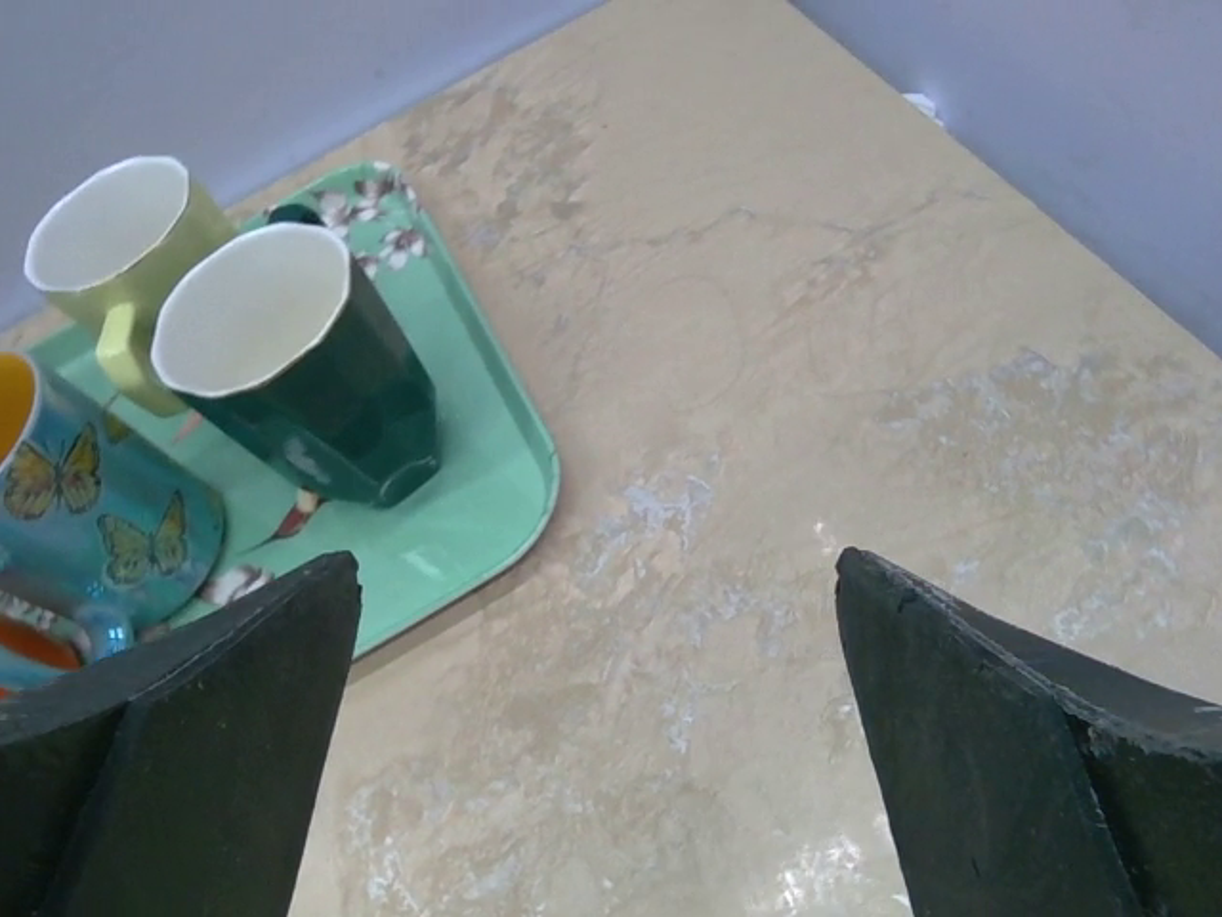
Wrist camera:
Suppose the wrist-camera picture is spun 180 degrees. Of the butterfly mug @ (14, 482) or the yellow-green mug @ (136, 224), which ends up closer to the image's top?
The butterfly mug
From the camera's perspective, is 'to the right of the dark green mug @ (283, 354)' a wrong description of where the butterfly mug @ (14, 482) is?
Yes
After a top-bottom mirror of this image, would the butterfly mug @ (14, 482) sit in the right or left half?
Left
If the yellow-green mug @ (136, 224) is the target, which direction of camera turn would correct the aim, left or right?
Left
